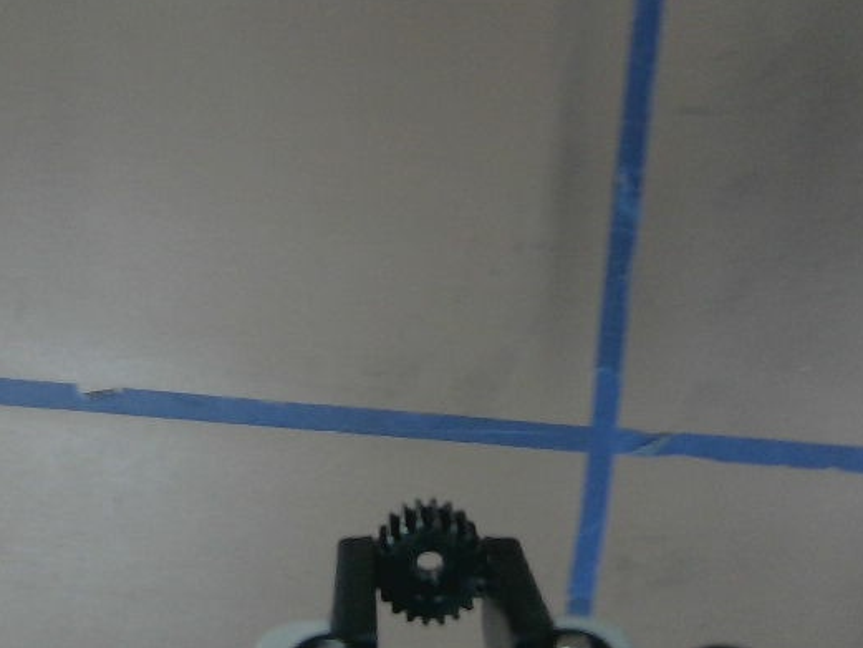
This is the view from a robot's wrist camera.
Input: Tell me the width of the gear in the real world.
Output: 2.0 centimeters
